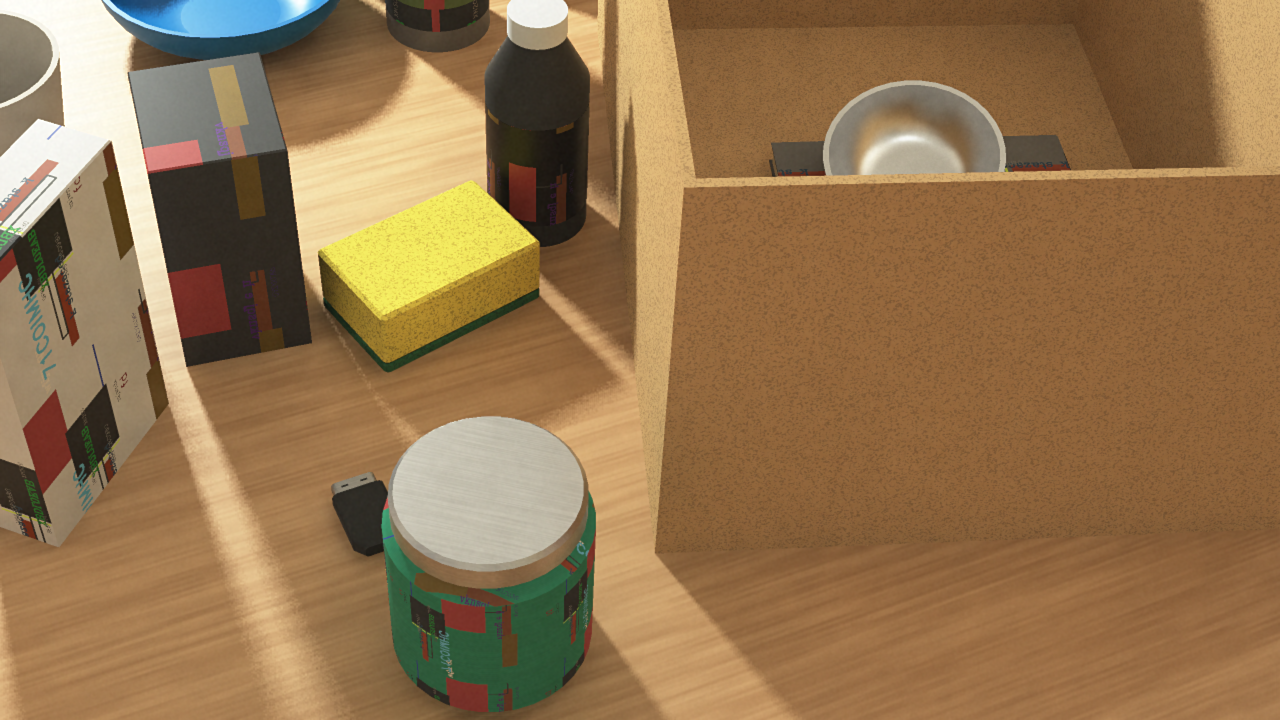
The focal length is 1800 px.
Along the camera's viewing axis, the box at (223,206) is 82.5 centimeters out.
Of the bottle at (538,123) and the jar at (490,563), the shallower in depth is the jar.
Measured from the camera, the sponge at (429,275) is 88.6 centimeters away.
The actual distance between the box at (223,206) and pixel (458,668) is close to 24.6 centimeters.
